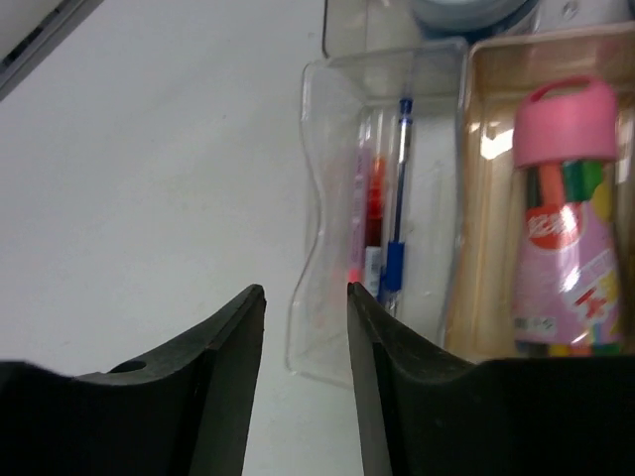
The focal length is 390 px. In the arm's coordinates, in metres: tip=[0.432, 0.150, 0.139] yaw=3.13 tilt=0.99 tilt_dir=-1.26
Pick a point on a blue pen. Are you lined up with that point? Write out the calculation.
Blue pen: at (393, 278)
Spot straight below the gripper: (382, 278)
Gap right in the picture ≈ 0.007 m
Gap up in the picture ≈ 0.000 m
Picture right, in the arm's axes = (cos(yaw), sin(yaw)) = (cos(3.13), sin(3.13)) = (-1.000, 0.012)
Picture up, in the arm's axes = (-sin(yaw), cos(yaw)) = (-0.012, -1.000)
Move = gap right · picture right + gap up · picture up = 0.007 · (-1.000, 0.012) + 0.000 · (-0.012, -1.000) = (-0.007, 0.000) m
New position = tip + move = (0.432, 0.150) + (-0.007, 0.000) = (0.425, 0.150) m
Distance to move = √((-0.007)² + 0.000²) = 0.007 m
Lined up (within 0.02 m)? 0.007 < 0.02, so yes
